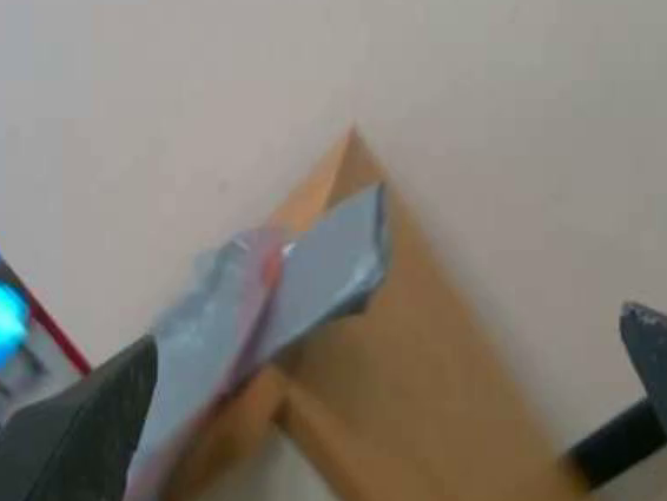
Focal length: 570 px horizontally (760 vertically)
depth of pixel (58, 24) (metres)	0.589
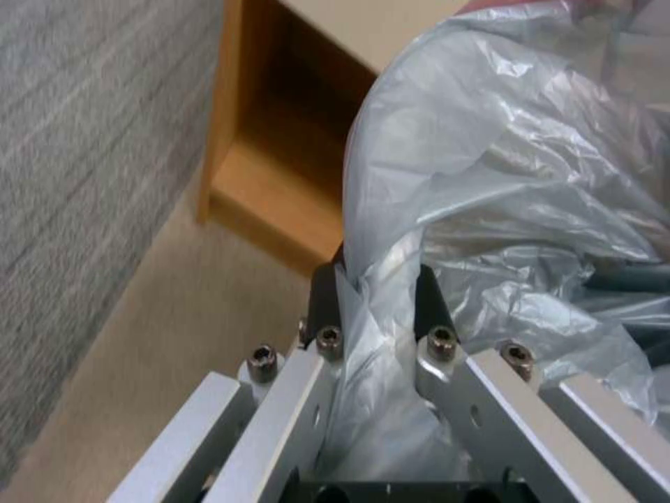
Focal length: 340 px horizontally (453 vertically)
depth of pixel (314, 181) (metres)	0.500
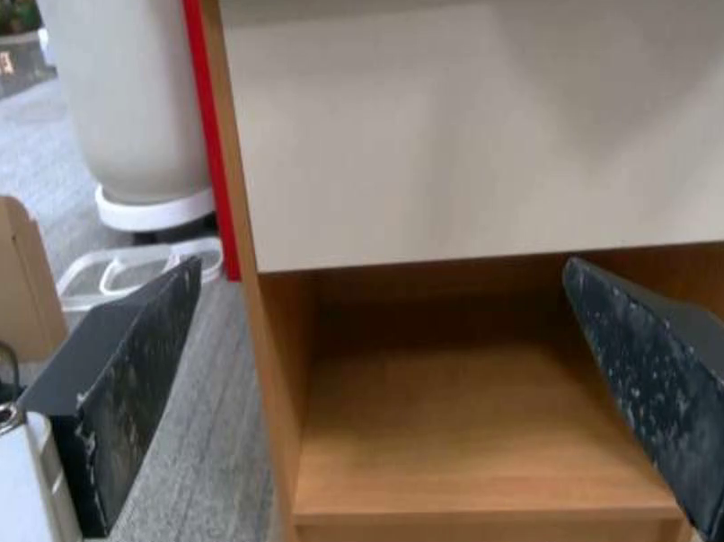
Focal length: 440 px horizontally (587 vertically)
depth of pixel (496, 231) (metres)	0.313
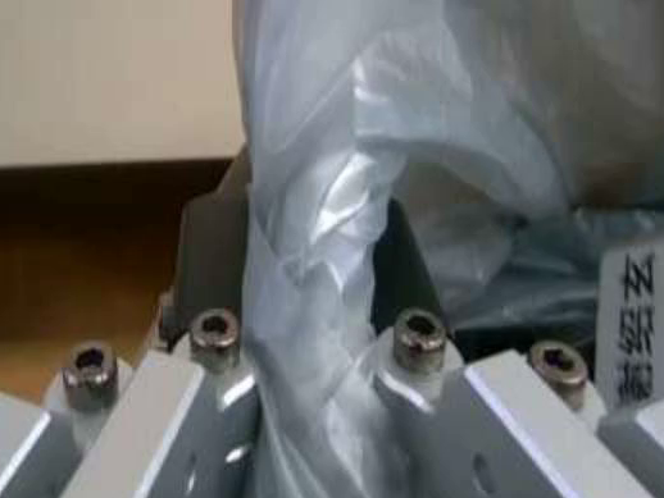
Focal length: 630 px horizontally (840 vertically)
depth of pixel (621, 88) (metres)	0.166
